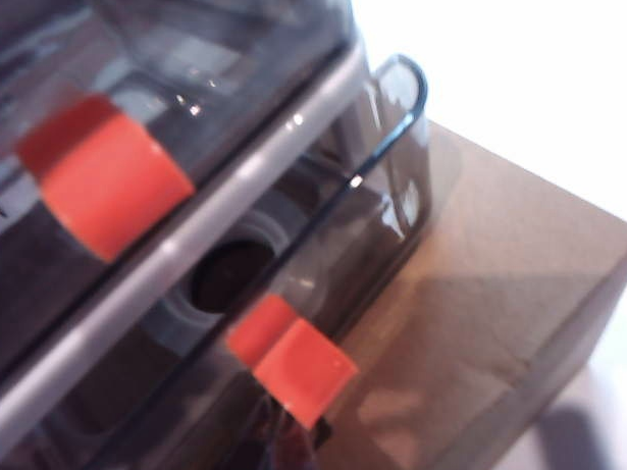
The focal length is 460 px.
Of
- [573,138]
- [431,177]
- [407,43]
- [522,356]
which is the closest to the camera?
[522,356]

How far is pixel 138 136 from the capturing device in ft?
0.251

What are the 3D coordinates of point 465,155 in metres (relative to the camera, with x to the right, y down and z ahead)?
(0.049, -0.026, 0.148)

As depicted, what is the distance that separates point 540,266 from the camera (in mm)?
121

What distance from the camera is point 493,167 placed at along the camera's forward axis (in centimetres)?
14.3

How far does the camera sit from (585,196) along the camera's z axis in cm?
22.8

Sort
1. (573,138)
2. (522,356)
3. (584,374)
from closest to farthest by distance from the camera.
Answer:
1. (522,356)
2. (584,374)
3. (573,138)

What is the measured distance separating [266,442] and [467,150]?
10.9 centimetres

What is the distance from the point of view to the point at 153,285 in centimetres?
8.4

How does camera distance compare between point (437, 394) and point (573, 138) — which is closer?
point (437, 394)

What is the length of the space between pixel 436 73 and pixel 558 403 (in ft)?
0.711

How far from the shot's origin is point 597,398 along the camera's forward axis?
17.8 cm

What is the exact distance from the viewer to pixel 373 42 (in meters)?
0.350

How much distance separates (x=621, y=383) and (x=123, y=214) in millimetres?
192

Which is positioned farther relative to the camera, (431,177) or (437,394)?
(431,177)

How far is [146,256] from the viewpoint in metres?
0.083

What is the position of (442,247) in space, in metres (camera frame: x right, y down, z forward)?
(0.037, 0.004, 0.132)

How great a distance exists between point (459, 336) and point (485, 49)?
0.257 meters

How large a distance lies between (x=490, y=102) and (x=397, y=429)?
0.757 feet

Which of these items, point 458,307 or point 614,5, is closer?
point 458,307

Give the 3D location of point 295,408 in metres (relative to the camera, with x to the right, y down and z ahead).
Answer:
(-0.003, 0.033, 0.088)

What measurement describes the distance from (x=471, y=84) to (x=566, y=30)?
2.88 inches

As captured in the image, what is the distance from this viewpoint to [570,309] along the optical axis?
0.114 m
